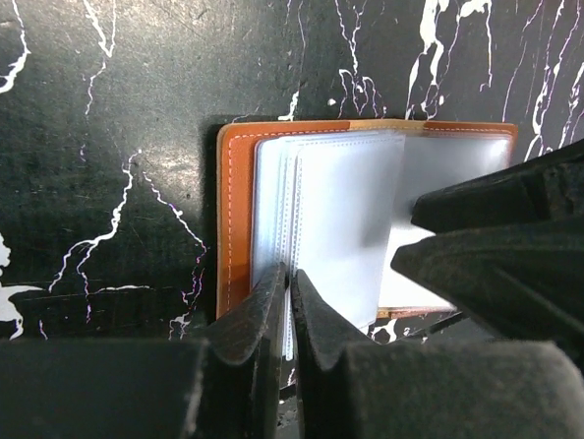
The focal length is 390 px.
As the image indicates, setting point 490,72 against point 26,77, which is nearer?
point 26,77

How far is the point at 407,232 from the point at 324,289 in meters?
0.054

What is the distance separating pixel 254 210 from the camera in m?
0.135

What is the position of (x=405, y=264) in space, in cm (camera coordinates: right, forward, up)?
(4.4, 14.8, -1.7)

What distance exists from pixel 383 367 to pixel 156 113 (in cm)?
10.4

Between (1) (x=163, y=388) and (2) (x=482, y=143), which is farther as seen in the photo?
(2) (x=482, y=143)

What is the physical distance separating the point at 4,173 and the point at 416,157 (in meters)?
0.151

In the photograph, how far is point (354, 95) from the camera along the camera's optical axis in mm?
157

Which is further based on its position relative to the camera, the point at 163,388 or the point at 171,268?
the point at 171,268

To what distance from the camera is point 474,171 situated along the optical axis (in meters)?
0.189

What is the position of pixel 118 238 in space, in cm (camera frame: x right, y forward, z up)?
(-5.4, 11.8, -0.6)

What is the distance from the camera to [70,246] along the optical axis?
0.363 feet

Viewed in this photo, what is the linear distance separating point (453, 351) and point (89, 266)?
0.367 feet

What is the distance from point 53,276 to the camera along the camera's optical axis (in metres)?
0.110

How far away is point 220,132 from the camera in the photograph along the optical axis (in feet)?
0.406

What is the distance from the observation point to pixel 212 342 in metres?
0.078

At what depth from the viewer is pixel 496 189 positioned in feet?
0.522

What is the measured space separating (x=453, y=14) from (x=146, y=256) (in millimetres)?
169

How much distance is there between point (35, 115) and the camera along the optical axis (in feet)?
0.316

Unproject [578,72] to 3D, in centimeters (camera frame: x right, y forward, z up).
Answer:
(20.3, 27.3, 10.4)

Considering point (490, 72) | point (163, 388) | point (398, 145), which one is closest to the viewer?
point (163, 388)

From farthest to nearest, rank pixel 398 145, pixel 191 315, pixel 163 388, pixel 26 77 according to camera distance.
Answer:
pixel 398 145, pixel 191 315, pixel 26 77, pixel 163 388

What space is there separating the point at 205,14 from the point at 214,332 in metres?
0.090
